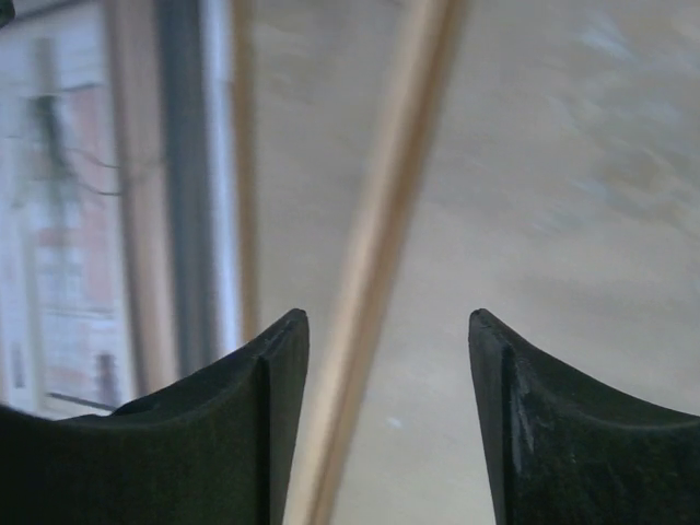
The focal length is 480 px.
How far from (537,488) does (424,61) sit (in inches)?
9.09

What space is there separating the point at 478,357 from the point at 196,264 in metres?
0.263

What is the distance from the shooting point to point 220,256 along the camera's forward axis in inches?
13.26

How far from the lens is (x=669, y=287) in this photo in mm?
206

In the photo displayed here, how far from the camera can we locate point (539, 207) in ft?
0.761

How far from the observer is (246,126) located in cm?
31.7

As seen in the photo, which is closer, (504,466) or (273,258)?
(504,466)

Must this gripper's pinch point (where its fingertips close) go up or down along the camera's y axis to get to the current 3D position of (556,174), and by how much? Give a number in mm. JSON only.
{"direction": "up", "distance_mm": 61}

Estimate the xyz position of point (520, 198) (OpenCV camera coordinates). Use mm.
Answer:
(87, -33, 237)

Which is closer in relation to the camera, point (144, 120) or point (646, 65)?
point (646, 65)

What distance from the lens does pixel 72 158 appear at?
0.404 m

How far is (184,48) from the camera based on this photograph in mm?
334

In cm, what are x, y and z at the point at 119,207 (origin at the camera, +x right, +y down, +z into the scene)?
(-17.6, -4.2, 38.1)

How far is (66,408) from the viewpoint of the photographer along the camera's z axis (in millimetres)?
445

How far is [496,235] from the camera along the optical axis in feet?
0.801

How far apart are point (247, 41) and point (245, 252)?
5.34 inches

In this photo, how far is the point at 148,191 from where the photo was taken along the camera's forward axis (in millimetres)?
364

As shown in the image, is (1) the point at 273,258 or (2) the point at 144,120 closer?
(1) the point at 273,258

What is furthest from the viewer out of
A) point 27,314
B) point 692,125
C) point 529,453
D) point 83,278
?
point 27,314

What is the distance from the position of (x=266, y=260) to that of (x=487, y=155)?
6.21 inches

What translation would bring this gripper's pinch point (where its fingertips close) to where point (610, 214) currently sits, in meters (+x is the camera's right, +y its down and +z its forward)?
(0.112, -0.041, 0.067)

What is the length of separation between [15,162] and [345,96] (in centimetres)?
33.5

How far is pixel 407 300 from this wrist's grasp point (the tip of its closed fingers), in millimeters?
126

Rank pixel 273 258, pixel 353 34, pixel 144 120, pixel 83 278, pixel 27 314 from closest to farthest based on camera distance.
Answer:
pixel 353 34, pixel 273 258, pixel 144 120, pixel 83 278, pixel 27 314

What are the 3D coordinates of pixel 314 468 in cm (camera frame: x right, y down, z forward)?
(-2.3, 13.7, 31.6)

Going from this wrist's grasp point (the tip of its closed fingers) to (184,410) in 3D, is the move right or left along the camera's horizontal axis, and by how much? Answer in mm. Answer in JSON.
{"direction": "left", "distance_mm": 37}

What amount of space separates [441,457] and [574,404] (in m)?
0.219
